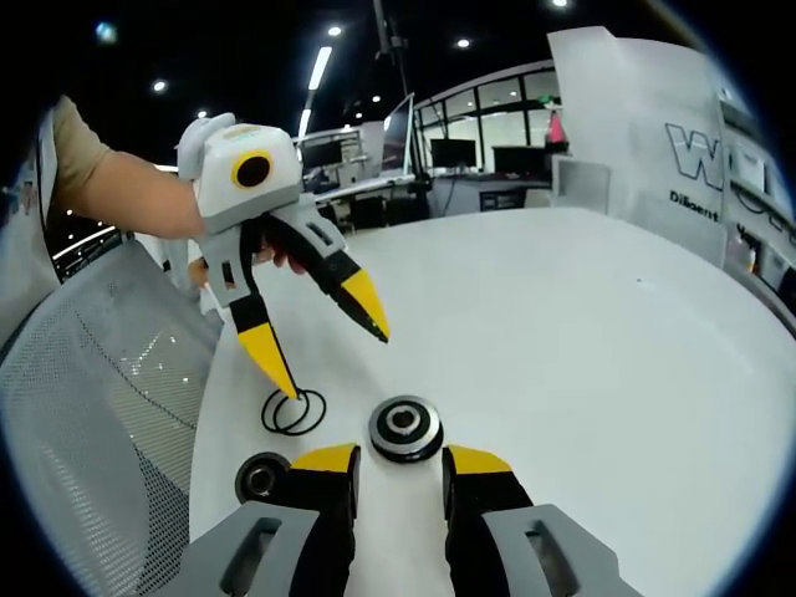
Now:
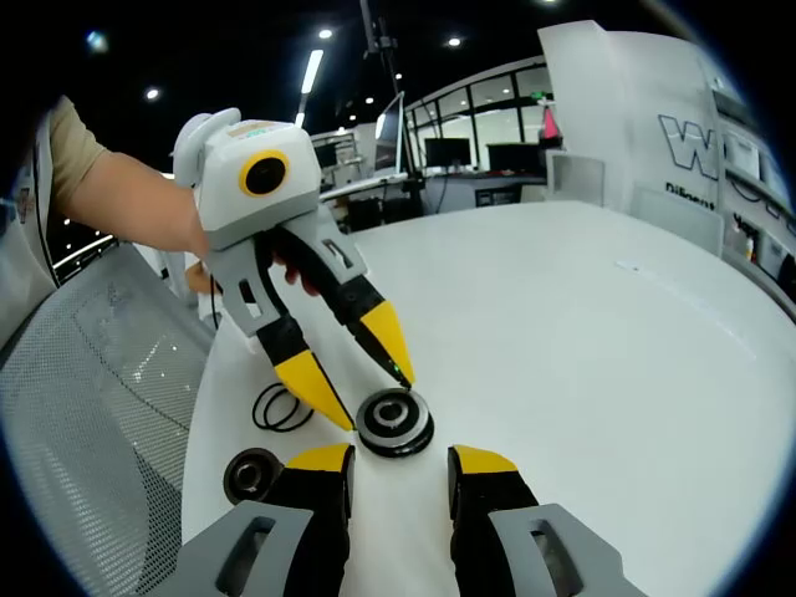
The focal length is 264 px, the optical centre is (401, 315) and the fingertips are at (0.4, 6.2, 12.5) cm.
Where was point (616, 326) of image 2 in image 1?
[617, 336]
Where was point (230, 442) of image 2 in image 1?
[238, 443]
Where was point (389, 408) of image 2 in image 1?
[402, 415]
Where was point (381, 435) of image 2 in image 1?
[393, 442]
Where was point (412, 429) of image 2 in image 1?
[424, 437]
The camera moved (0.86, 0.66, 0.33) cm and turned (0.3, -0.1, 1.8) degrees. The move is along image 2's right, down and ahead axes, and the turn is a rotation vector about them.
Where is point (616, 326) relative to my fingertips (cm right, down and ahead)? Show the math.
In image 1: (617, 336)
Lens distortion: too large to triangulate
Depth by eye ≈ 19.6 cm
Right of the camera ≈ 21.2 cm
Down from the camera ≈ 1.1 cm
From the fingertips = (right, down, depth) - fingertips = (21.2, 1.1, 19.6) - (0.4, 6.2, 12.5) = (20.8, -5.1, 7.1) cm
Is that point where the fingertips would close? no
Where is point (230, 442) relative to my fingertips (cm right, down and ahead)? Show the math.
In image 1: (238, 443)
Lens distortion: too large to triangulate
Depth by eye ≈ 14.7 cm
Right of the camera ≈ -12.5 cm
Down from the camera ≈ 9.3 cm
From the fingertips = (right, down, depth) - fingertips = (-12.5, 9.3, 14.7) - (0.4, 6.2, 12.5) = (-12.9, 3.1, 2.2) cm
Is that point where the fingertips would close? no
